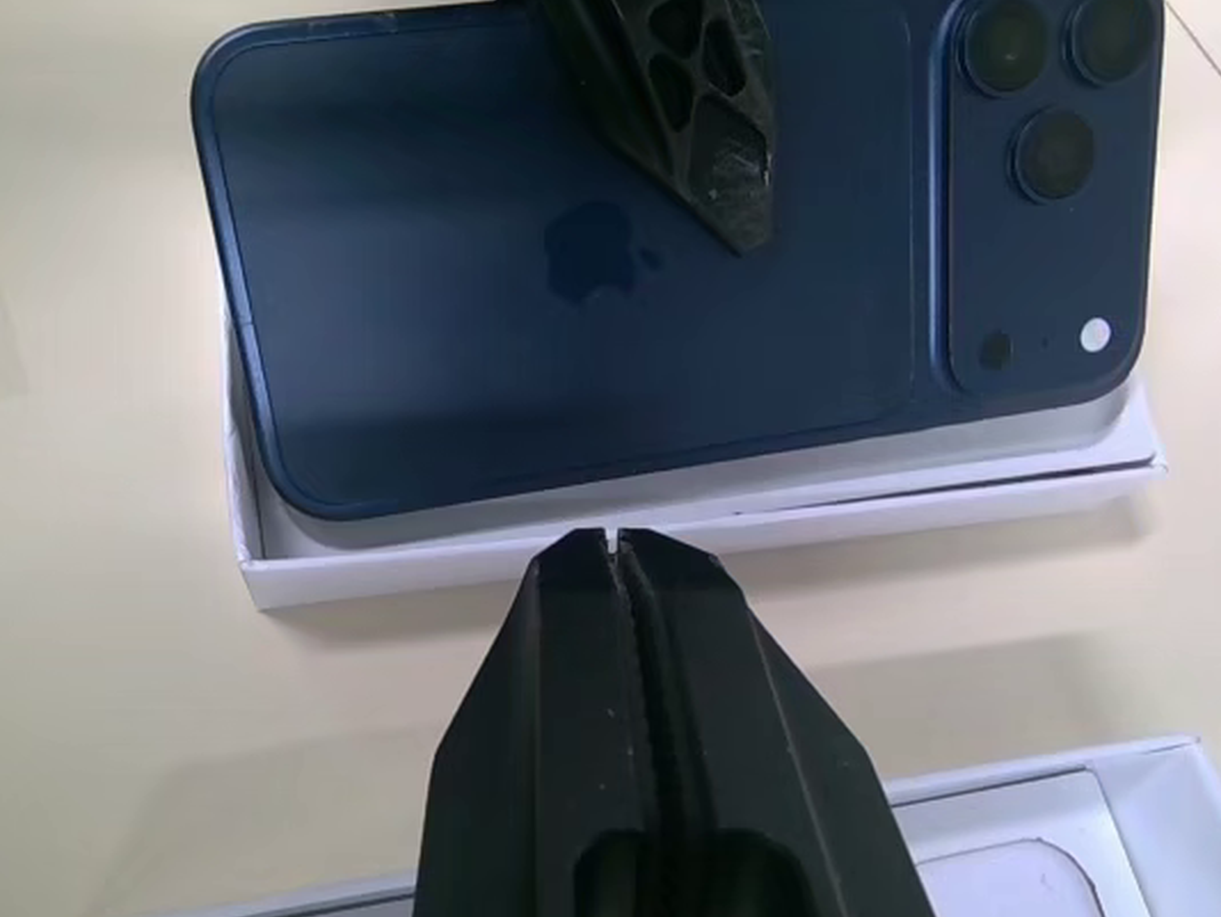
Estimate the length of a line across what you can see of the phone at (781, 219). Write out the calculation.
Real size: about 15.6 cm
Edge pixels: (225, 281), (1152, 178)
Size in the image = sqrt((1152 - 225)^2 + (281 - 178)^2) = 933 px
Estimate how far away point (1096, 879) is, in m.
0.15
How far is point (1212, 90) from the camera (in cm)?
24.4
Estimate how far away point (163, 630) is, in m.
0.15
